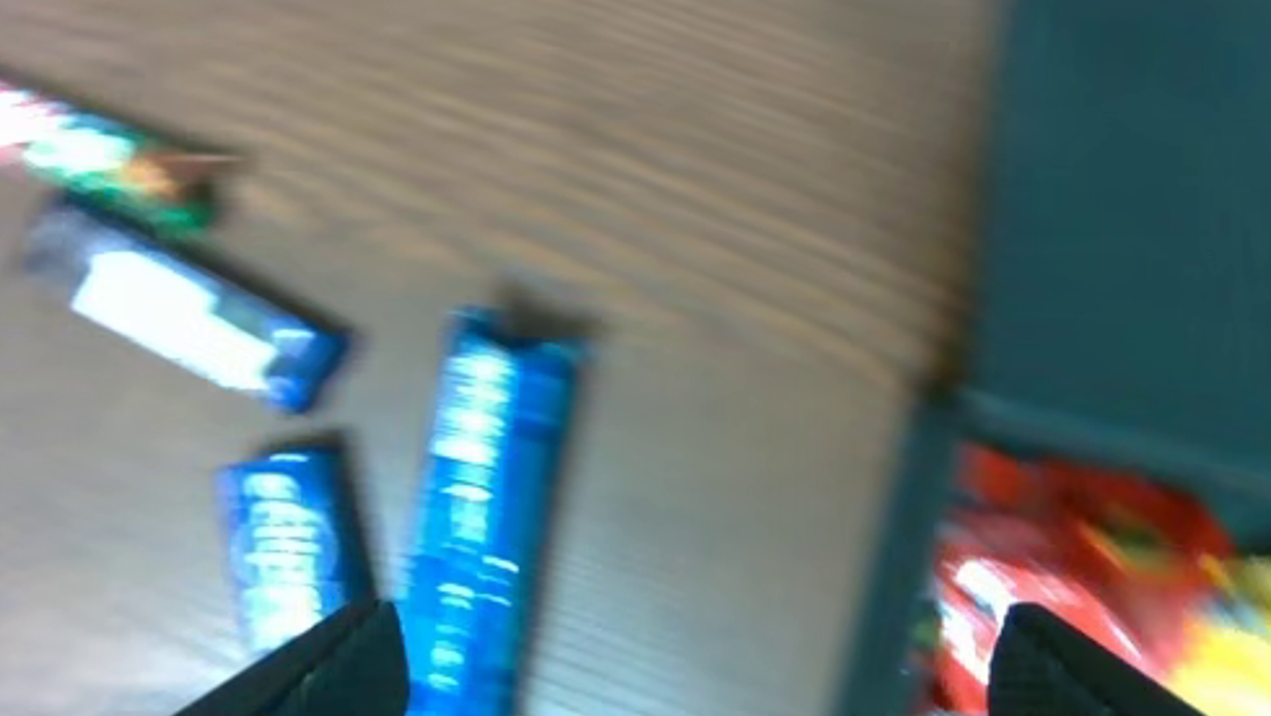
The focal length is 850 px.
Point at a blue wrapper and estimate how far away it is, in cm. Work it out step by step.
Position in the image: (509, 377)
Edge pixels: (415, 538), (535, 560)
Size in pixels = √((535 − 415)² + (560 − 538)²) = 122 px
True size ≈ 4.4 cm
Distance = focal length × true size / size in pixels = 850 × 4.4 / 122 = 30.7 cm
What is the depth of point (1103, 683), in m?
0.072
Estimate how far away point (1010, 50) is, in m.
0.348
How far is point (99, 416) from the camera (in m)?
0.345
